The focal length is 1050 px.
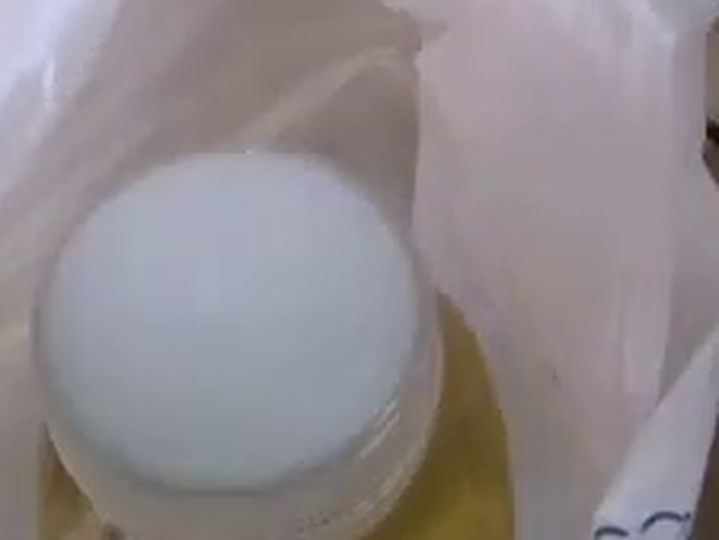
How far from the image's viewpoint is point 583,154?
19.9cm

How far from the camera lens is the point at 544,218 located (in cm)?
21.8

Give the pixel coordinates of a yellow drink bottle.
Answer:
[231, 391]

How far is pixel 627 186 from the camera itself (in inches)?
7.53

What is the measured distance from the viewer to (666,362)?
0.201m

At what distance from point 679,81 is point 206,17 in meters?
0.080

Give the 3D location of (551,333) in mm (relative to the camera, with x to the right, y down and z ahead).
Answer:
(40, 13, 233)

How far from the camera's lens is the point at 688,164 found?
0.181 m

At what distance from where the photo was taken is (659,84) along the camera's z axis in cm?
17.6

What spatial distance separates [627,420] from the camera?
0.693 ft

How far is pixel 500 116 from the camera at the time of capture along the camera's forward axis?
0.712ft

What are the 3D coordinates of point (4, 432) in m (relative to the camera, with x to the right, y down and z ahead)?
(-0.094, 0.043, 0.273)
